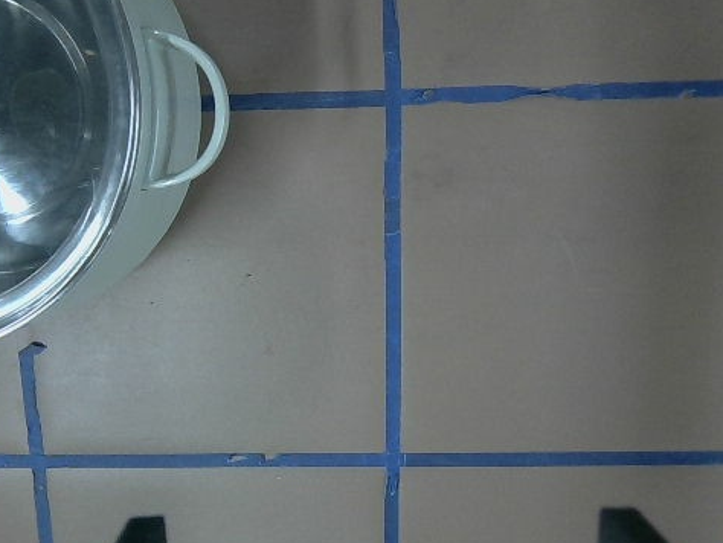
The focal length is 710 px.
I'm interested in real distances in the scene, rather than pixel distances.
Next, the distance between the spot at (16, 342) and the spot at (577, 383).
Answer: around 37.5 cm
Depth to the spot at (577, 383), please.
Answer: around 47.0 cm
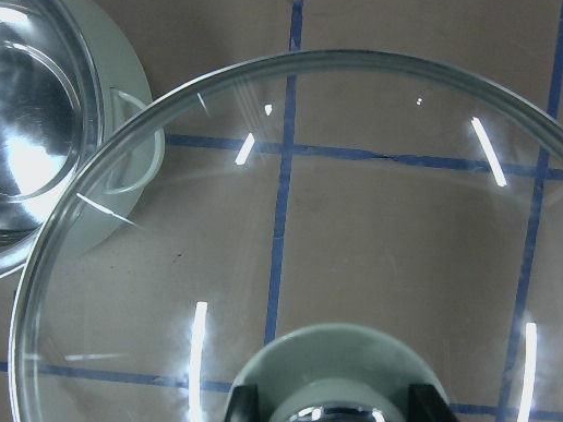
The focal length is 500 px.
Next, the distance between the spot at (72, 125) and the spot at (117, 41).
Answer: around 8.6 cm
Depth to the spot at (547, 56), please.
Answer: around 44.7 cm
